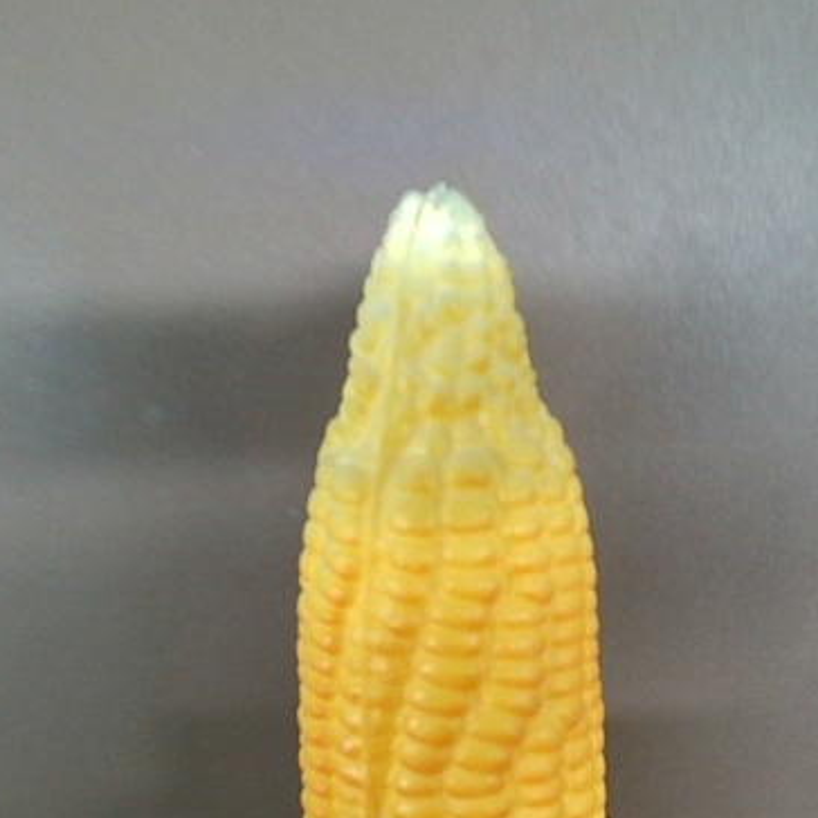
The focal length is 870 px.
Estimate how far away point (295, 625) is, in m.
0.186
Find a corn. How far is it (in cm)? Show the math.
Location: (452, 706)
Edge pixels: (300, 632), (597, 628)
Size in pixels = sqrt((597 - 300)^2 + (632 - 628)^2) = 297 px
Actual size: about 4.1 cm
Distance = focal length * actual size / size in pixels = 870 * 4.1 / 297 = 12.0 cm
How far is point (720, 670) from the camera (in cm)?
18.6
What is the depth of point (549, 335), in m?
0.168
